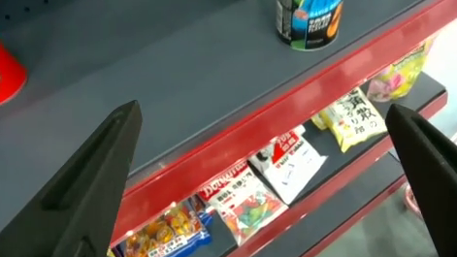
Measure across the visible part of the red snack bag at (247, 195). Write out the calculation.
True span ≈ 10.7 cm
Opposite edges: (221, 217), (262, 184)
Apparent span = √((262 - 221)² + (217 - 184)²) = 53 px
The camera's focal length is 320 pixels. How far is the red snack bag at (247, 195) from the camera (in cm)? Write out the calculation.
Distance = focal length · true span / apparent span = 320 · 10.7 / 53 = 64.6 cm
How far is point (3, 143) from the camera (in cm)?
31.3
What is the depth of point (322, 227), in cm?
103.4
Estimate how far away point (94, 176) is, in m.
0.087
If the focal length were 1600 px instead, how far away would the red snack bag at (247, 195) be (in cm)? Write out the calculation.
Distance = focal length · true span / apparent span = 1600 · 10.7 / 53 = 323.0 cm
